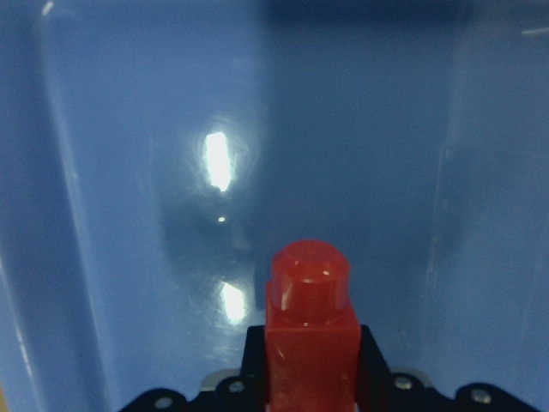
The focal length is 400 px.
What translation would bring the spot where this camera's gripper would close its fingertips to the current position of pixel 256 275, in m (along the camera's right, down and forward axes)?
(-0.021, -0.029, 0.006)

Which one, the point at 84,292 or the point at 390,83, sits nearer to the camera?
the point at 390,83

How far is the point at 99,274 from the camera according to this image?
0.537 feet

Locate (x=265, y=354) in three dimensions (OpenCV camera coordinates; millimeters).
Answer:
(-4, 49, 135)

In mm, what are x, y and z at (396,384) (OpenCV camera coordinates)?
(34, 49, 112)

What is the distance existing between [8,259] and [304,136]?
110 millimetres

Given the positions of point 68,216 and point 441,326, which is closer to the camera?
point 68,216

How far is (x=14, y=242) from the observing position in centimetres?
13.4

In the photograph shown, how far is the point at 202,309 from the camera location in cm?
17.1

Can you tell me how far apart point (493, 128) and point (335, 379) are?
0.107 meters

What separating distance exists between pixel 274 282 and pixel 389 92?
79mm

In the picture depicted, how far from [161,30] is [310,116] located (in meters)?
0.058

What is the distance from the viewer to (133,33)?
0.134 metres

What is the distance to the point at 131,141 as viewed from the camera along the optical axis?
146 millimetres

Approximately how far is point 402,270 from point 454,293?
0.026 metres

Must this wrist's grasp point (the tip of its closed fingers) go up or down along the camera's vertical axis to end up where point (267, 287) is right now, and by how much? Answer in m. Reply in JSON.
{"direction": "up", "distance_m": 0.027}

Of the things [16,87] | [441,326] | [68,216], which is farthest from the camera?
[441,326]

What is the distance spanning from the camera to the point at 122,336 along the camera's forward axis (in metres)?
0.174

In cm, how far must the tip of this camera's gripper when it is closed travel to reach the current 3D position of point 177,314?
5.8

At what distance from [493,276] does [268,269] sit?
96mm

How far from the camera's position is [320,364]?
0.129m

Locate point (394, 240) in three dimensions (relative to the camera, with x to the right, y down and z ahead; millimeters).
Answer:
(48, 14, 162)

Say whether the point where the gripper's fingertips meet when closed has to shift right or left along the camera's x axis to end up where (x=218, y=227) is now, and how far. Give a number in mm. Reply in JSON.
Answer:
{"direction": "left", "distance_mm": 36}

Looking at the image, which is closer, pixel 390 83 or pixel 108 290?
pixel 390 83

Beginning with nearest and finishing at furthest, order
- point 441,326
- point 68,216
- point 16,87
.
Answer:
1. point 16,87
2. point 68,216
3. point 441,326

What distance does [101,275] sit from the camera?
0.538ft

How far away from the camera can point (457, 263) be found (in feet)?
0.546
